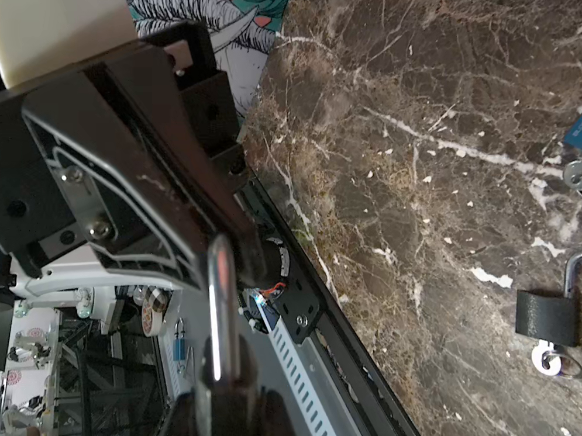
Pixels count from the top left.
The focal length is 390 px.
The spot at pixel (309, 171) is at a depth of 52.9cm.
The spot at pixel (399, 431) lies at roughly 38.9cm from the camera.
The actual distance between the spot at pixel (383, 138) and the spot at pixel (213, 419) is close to 39.1cm.
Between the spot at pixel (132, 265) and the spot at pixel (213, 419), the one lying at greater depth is the spot at pixel (132, 265).
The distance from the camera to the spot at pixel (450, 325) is 35.8cm.
